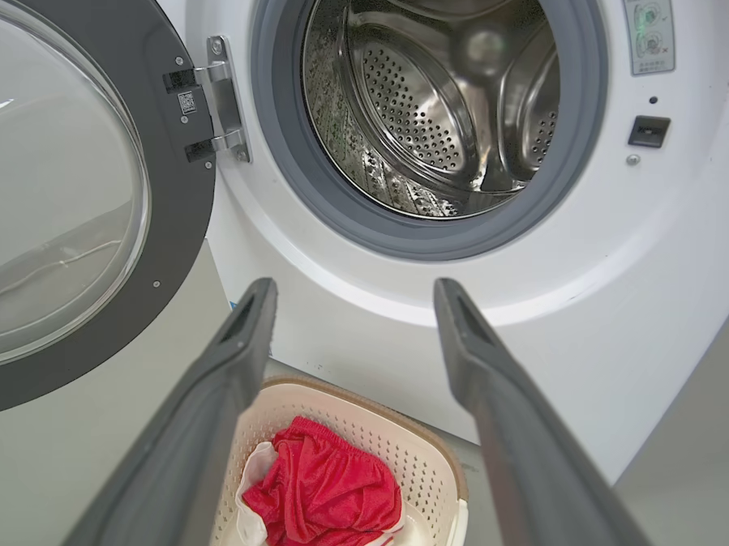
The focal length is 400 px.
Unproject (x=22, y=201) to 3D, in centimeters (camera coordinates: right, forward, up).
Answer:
(-31.2, 34.4, 6.5)

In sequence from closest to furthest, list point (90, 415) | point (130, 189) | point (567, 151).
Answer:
point (567, 151) → point (130, 189) → point (90, 415)

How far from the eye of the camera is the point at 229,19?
1.337 ft

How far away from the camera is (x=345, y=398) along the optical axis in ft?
1.72

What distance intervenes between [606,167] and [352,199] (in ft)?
0.94

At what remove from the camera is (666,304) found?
34.9cm

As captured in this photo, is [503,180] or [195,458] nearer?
[195,458]

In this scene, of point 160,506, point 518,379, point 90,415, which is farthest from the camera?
point 90,415

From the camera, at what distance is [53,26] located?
0.31 metres

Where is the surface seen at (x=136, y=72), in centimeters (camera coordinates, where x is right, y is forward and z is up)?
(-21.9, 36.8, 19.3)

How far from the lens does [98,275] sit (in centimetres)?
41.9

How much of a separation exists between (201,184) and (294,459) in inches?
13.96

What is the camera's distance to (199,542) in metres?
0.06

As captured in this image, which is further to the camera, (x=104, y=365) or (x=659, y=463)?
(x=104, y=365)

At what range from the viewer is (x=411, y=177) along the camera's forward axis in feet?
2.60

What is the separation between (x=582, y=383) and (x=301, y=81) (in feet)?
1.54

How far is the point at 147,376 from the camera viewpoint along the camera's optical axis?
2.489ft

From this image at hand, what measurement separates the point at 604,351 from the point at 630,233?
4.92 inches

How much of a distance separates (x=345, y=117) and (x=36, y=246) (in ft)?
1.83

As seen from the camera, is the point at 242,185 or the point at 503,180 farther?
the point at 503,180

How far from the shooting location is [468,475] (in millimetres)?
586

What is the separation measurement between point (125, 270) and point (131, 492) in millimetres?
444

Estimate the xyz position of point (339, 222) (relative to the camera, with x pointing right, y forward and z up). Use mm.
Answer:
(-33, 497, 63)
